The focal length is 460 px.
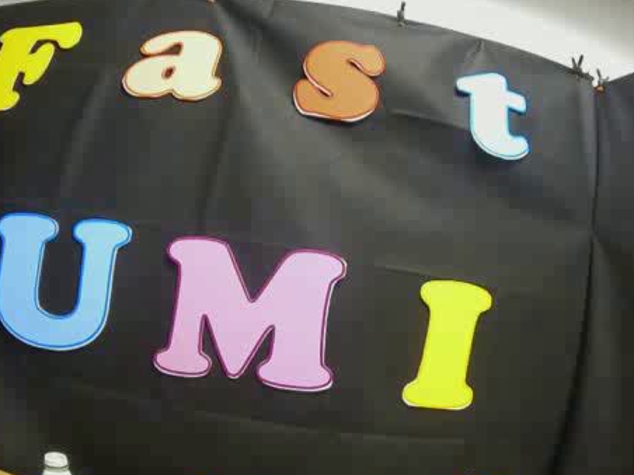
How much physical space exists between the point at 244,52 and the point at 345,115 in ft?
1.13

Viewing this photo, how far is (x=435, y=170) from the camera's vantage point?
1072mm

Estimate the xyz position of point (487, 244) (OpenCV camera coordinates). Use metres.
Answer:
(0.402, 0.013, 1.019)

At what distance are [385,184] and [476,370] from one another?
53.3 centimetres

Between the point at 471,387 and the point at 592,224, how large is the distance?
23.66 inches

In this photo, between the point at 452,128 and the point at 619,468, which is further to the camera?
the point at 452,128

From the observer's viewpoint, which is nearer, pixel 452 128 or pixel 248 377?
pixel 248 377

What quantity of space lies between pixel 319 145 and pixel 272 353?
1.844ft

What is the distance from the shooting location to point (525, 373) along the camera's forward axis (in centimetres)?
93.3

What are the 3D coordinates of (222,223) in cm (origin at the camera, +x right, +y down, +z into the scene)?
(-21.2, -3.8, 99.9)

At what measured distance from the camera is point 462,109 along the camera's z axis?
1.14m

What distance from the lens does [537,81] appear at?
47.15 inches

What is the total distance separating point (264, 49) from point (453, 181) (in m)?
0.64

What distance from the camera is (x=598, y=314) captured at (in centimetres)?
95.0

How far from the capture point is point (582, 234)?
41.12 inches

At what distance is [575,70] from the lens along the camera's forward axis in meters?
1.23

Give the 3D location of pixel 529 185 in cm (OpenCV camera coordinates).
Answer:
(54.4, -16.4, 107.4)

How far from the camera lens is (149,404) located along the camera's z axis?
34.40 inches

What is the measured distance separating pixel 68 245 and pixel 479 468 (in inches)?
43.50

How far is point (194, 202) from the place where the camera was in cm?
101.2

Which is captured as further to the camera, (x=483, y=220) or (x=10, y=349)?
(x=483, y=220)
